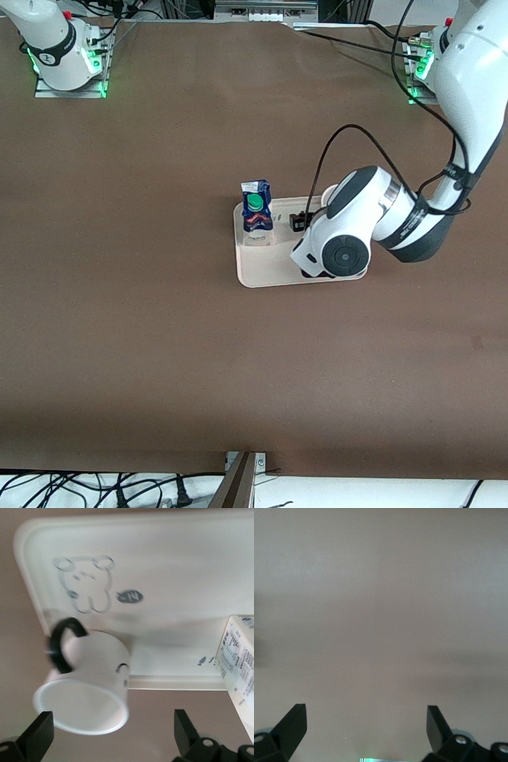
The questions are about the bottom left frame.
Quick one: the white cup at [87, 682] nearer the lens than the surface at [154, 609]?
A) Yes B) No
A) Yes
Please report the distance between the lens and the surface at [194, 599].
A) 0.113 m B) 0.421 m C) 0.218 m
C) 0.218 m
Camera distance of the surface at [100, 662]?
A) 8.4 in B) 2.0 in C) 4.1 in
A) 8.4 in
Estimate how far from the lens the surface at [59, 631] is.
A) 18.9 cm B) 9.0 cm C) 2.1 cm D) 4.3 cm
A) 18.9 cm
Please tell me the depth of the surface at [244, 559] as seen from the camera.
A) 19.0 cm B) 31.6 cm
A) 19.0 cm
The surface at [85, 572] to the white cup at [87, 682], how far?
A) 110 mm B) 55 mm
A) 110 mm
